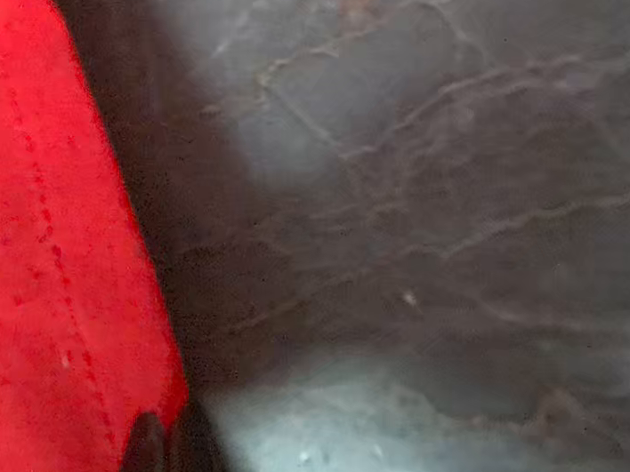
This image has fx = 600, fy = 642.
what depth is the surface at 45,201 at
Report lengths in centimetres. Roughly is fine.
12 centimetres
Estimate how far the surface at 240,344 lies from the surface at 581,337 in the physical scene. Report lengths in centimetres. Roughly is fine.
6 centimetres
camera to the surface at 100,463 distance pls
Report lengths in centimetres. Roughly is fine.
12 centimetres
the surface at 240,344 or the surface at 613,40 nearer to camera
The surface at 613,40
